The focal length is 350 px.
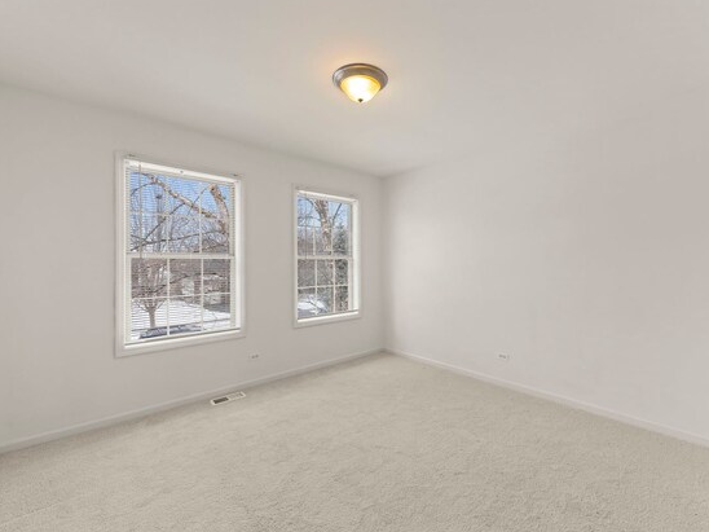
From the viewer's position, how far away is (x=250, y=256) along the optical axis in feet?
12.6

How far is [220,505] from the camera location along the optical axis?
1.99 meters

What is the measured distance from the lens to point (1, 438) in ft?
8.52

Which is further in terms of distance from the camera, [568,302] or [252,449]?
[568,302]

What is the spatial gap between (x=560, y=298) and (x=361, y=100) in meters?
2.57

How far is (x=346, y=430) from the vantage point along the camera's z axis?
2.81 metres

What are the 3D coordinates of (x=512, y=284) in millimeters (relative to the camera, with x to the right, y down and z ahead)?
(1700, 191, 3660)

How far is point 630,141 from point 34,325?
4.90m

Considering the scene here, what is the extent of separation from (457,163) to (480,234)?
0.94 meters

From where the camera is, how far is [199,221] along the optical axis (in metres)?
3.59

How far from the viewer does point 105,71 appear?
2.41 m

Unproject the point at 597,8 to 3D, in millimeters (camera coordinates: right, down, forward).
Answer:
(1220, -1293, 1683)

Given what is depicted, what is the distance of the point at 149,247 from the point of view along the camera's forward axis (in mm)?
3286

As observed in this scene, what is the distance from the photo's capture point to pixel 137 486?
218cm

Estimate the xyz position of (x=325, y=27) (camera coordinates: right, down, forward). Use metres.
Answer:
(-0.16, -1.31, 1.91)

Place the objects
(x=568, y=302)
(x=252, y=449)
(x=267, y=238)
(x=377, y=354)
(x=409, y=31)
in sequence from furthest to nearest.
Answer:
1. (x=377, y=354)
2. (x=267, y=238)
3. (x=568, y=302)
4. (x=252, y=449)
5. (x=409, y=31)

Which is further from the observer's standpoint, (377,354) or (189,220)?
(377,354)

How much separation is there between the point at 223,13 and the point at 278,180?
2249 mm

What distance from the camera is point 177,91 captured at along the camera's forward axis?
2.67 meters

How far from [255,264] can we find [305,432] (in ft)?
6.09

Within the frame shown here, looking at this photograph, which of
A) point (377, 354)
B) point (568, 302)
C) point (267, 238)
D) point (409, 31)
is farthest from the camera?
point (377, 354)

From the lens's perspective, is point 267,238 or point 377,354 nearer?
point 267,238

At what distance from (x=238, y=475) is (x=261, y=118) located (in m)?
2.78
